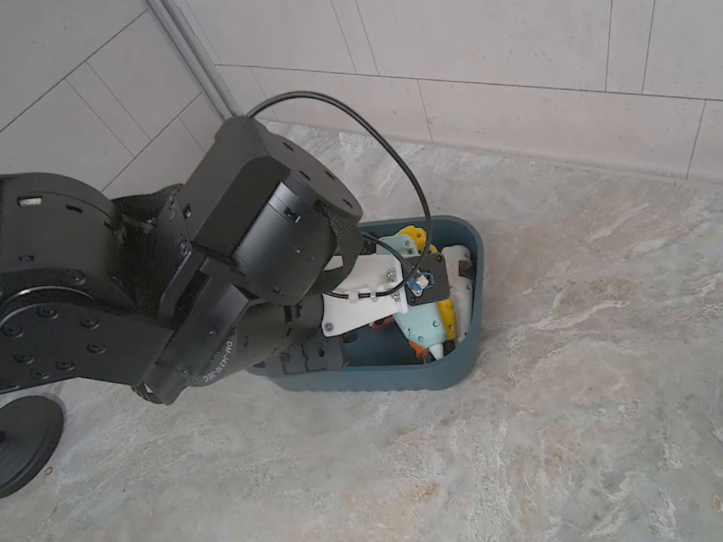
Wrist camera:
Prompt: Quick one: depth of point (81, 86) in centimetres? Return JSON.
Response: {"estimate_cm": 77.4}

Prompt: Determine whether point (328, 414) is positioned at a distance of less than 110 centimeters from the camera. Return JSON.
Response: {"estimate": true}

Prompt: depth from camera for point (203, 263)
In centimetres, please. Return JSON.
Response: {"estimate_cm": 24.6}

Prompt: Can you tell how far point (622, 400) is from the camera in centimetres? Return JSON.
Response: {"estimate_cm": 35.7}

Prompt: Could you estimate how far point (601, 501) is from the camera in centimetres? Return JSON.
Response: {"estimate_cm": 31.9}

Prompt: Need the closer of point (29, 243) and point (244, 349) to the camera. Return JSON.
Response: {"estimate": "point (29, 243)"}

